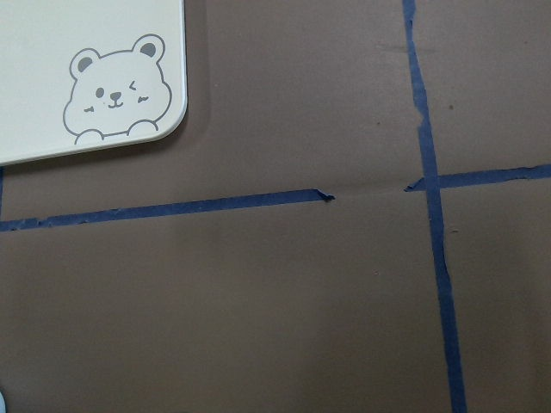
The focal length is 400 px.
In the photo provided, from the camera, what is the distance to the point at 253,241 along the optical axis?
0.32 metres

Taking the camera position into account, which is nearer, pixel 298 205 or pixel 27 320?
pixel 298 205

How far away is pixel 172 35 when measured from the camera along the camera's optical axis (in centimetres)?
37.1

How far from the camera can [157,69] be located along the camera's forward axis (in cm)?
36.7

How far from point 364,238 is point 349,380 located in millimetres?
103

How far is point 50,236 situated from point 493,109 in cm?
38.7

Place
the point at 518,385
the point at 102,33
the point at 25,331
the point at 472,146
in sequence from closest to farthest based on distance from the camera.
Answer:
the point at 518,385
the point at 472,146
the point at 25,331
the point at 102,33

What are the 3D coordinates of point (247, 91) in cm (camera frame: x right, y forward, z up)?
(-2.5, 34.5, 9.8)

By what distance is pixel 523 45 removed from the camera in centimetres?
30.1

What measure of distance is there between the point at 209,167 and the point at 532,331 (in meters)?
0.27

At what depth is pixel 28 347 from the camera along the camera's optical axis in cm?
34.8

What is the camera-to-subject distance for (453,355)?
27.5 cm

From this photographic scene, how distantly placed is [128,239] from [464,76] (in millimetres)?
304

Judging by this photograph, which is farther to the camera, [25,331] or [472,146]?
[25,331]

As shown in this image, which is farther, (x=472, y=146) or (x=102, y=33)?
(x=102, y=33)

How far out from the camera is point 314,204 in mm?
314

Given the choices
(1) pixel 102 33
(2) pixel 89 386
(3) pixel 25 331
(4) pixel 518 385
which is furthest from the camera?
(1) pixel 102 33

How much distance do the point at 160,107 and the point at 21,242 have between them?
0.18 meters

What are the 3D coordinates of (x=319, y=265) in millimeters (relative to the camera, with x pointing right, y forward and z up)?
(33, 305, -46)

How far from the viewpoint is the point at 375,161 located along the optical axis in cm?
31.0

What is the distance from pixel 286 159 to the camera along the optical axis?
12.84 inches

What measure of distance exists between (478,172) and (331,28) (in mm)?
168

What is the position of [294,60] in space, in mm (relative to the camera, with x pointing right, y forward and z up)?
(15, 340, 124)
